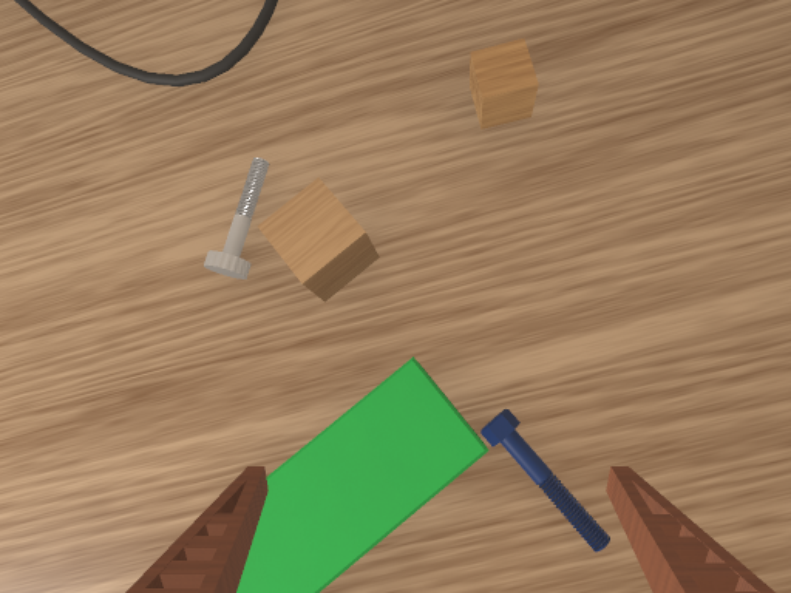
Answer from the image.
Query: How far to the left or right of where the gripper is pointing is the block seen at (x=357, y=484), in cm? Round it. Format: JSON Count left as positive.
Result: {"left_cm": 2}
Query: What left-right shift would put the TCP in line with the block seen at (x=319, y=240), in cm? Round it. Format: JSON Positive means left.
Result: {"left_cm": 4}
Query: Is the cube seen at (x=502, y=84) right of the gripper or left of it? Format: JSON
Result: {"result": "right"}
